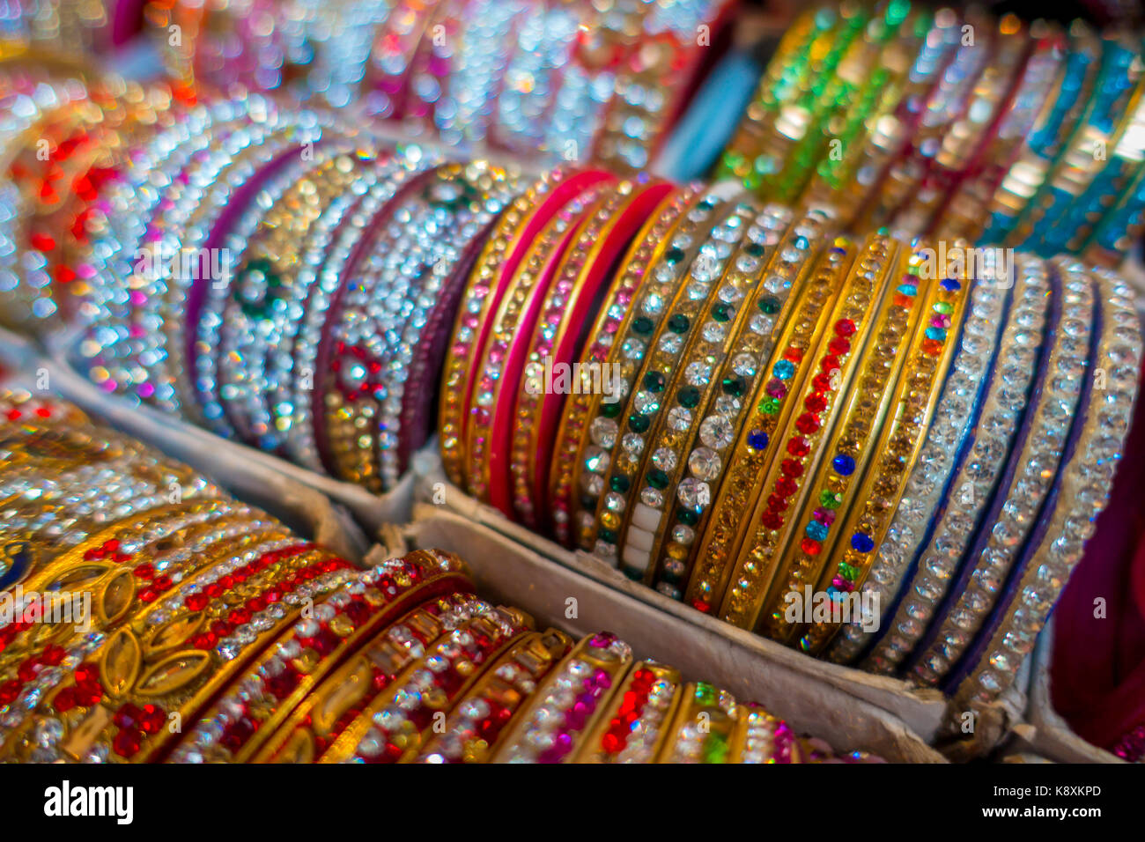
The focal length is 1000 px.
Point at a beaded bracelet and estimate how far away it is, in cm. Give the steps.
Position in the image: (1066, 498)
Endpoints: (987, 701), (1132, 296)
Apparent size = √((1132 - 987)² + (701 - 296)²) = 430 px
Actual size ≈ 6.3 cm
Depth = focal length × actual size / apparent size = 1000 × 6.3 / 430 = 14.7 cm
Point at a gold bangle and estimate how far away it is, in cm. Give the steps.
Position in the image: (886, 454)
Endpoints: (808, 650), (962, 271)
Apparent size = √((962 - 808)² + (650 - 271)²) = 409 px
Actual size ≈ 6.1 cm
Depth = focal length × actual size / apparent size = 1000 × 6.1 / 409 = 14.9 cm
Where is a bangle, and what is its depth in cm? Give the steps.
Position in the image: (1017, 481)
Endpoints: (934, 681), (1089, 282)
Apparent size = √((1089 - 934)² + (681 - 282)²) = 428 px
Actual size ≈ 6.4 cm
Depth = focal length × actual size / apparent size = 1000 × 6.4 / 428 = 15.0 cm
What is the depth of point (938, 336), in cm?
15.2
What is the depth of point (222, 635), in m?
0.14
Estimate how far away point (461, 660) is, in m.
0.14
